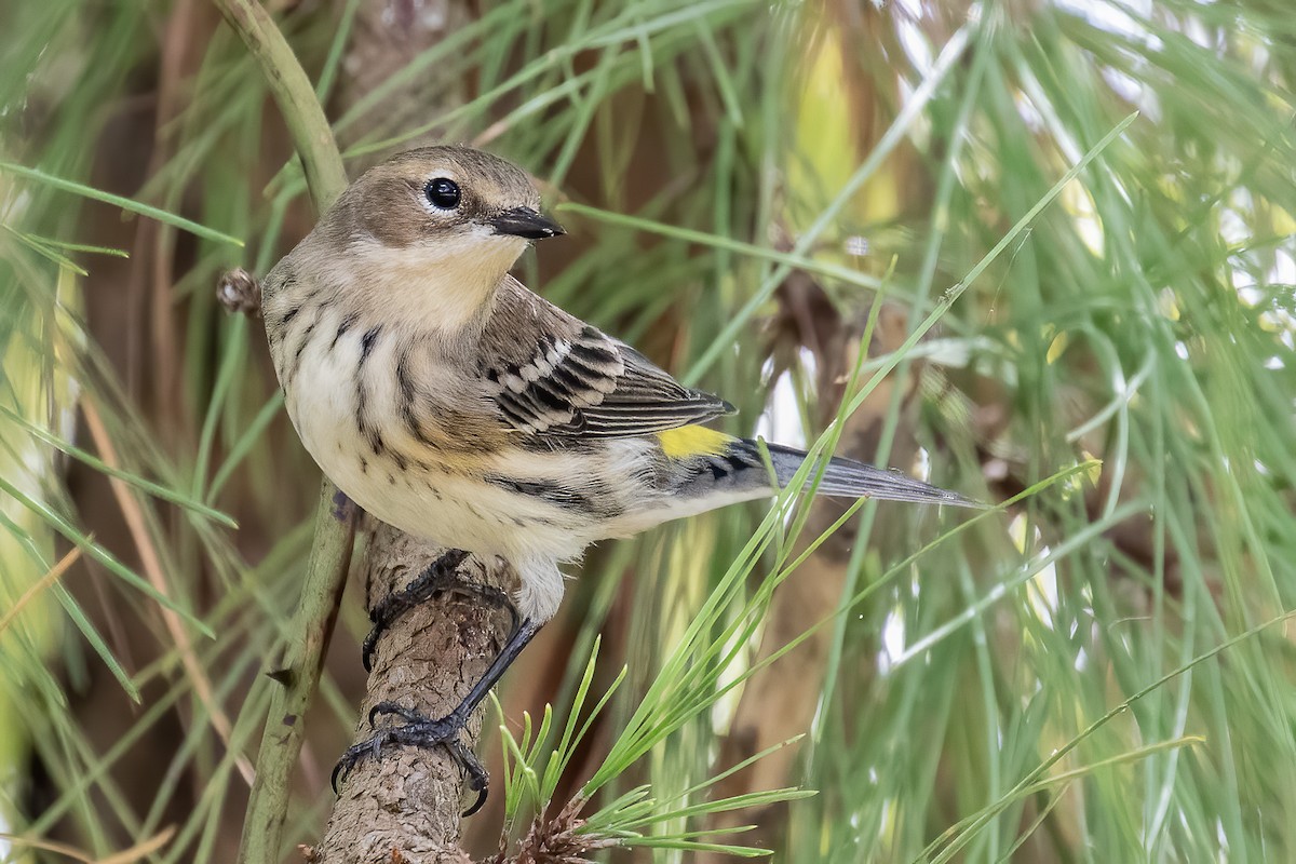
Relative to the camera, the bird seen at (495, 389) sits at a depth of 28.3 cm.
